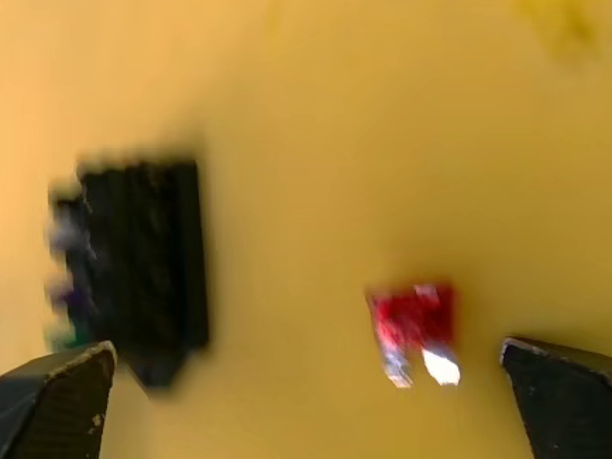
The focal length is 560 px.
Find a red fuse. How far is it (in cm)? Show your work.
Pixel: (412, 318)
Endpoints: (376, 338), (452, 333)
Apparent size = √((452 − 376)² + (338 − 333)²) = 76 px
Real size ≈ 1.4 cm
Distance from the camera = focal length × real size ÷ apparent size = 560 × 1.4 ÷ 76 = 10.3 cm
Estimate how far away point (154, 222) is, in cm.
16.1
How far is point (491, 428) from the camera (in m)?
0.10
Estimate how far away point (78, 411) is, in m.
0.08
